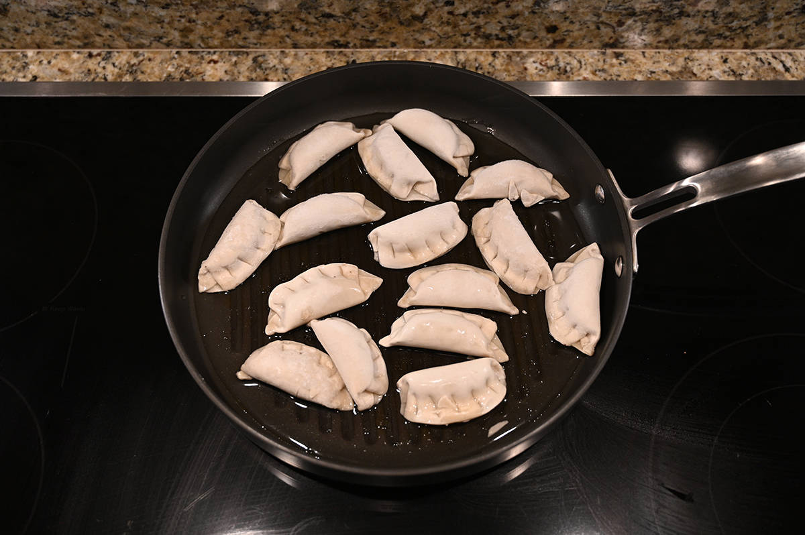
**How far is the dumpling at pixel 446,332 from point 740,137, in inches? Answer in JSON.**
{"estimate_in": 12.3}

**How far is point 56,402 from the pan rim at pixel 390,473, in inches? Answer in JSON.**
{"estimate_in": 9.6}

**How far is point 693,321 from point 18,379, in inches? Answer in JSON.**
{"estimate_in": 19.3}

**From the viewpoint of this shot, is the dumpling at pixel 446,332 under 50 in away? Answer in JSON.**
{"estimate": true}

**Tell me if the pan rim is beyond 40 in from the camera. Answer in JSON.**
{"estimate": false}

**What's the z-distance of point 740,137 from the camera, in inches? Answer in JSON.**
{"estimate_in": 24.3}

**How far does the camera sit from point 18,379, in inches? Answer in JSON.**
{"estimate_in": 20.3}

